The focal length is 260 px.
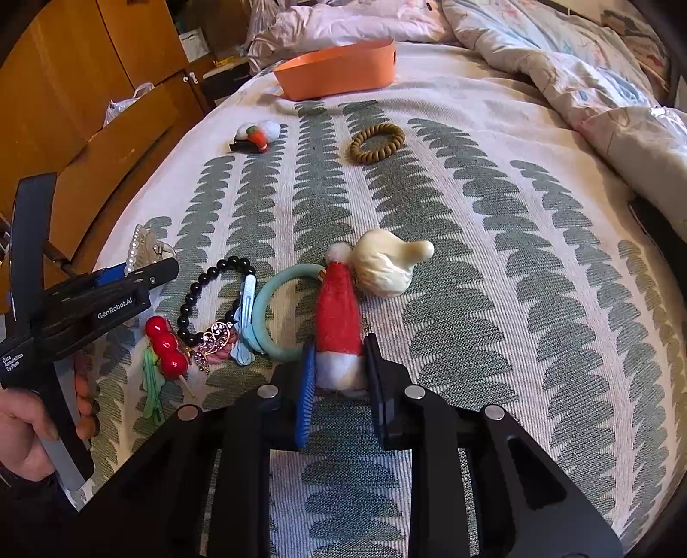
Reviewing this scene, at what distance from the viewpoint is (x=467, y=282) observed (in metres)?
0.13

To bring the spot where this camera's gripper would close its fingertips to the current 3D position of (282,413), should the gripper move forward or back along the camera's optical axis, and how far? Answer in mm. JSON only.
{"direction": "back", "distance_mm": 56}

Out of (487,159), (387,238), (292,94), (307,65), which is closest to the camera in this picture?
(387,238)

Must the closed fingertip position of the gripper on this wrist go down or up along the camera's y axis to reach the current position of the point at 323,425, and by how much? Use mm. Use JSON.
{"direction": "down", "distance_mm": 37}

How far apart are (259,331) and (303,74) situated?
37.8 centimetres

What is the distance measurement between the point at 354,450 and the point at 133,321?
7.91 inches

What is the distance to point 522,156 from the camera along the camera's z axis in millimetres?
182

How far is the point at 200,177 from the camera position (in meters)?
0.27

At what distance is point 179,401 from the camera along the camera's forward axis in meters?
0.14

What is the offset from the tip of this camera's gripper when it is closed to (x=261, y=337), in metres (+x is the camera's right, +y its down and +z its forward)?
(-0.046, 0.000, 0.018)

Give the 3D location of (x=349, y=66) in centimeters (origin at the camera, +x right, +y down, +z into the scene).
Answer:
(1.6, -30.1, 29.6)

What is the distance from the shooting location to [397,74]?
0.36 meters

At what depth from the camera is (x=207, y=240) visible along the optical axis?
214 mm

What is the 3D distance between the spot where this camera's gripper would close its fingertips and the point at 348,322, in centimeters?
2.3

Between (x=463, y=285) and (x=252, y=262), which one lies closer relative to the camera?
(x=463, y=285)

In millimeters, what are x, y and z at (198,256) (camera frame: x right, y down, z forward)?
(-121, -17, 206)

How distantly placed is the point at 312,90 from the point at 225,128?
0.492 ft

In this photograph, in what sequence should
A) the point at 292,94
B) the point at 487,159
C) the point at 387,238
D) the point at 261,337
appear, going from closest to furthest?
the point at 387,238 → the point at 261,337 → the point at 487,159 → the point at 292,94

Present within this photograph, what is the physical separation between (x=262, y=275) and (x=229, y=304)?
0.03 metres

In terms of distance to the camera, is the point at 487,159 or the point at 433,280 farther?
the point at 487,159

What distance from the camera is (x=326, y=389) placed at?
0.11m

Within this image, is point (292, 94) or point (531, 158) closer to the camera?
point (531, 158)

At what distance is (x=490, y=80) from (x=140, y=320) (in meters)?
0.59

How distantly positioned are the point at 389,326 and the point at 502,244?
83 millimetres

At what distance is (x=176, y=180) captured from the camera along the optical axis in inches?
11.15

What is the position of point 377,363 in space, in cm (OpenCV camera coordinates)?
(1.4, 3.3, 9.4)

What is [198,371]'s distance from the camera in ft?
0.49
